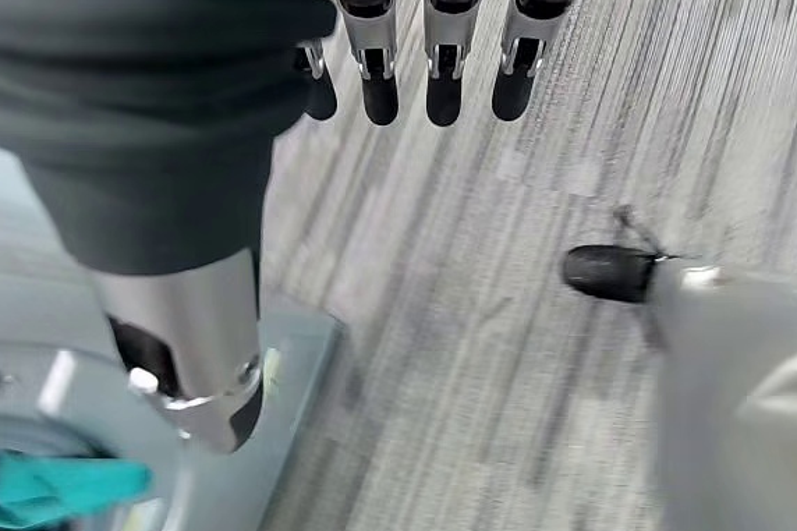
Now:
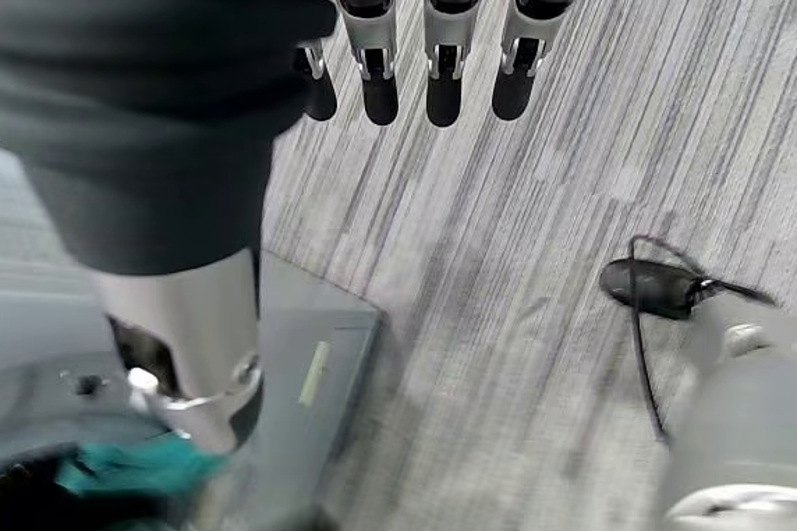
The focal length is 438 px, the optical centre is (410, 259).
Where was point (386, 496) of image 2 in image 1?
[343, 524]
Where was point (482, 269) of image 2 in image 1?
[444, 272]
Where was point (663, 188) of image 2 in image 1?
[620, 182]
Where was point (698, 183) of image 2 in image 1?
[653, 175]
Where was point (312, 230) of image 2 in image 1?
[270, 242]
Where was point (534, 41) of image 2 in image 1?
on the gripper
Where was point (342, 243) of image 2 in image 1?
[299, 254]
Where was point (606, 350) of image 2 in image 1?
[570, 346]
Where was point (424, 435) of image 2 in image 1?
[384, 451]
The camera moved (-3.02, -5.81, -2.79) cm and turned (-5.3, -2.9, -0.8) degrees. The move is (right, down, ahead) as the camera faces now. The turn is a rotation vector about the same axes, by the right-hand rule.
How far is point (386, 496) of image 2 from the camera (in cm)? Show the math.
In image 1: (343, 524)
Lens distortion: small
Without the rotation = (343, 524) rotated by (5.3, 2.9, 0.8) degrees = (365, 469)
Parallax in y = 469 - 496 = -27 px
Pixels from centre = 469 - 259 = 210 px
Depth = (focal length · move down - pixels from centre · move ahead) / parallax = (438 · (-5.81) - 210 · (-2.79)) / (-27) = (-2544.78 - (-585.9)) / (-27) = -1958.88 / (-27) = 72.6 cm
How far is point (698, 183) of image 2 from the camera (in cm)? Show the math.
In image 1: (653, 175)
Lens distortion: small
Without the rotation = (653, 175) rotated by (5.3, 2.9, 0.8) degrees = (690, 133)
Parallax in y = 133 - 183 = -50 px
Pixels from centre = 133 - 259 = -126 px
Depth = (focal length · move down - pixels from centre · move ahead) / parallax = (438 · (-5.81) - (-126) · (-2.79)) / (-50) = (-2544.78 - 351.54) / (-50) = -2896.32 / (-50) = 57.9 cm
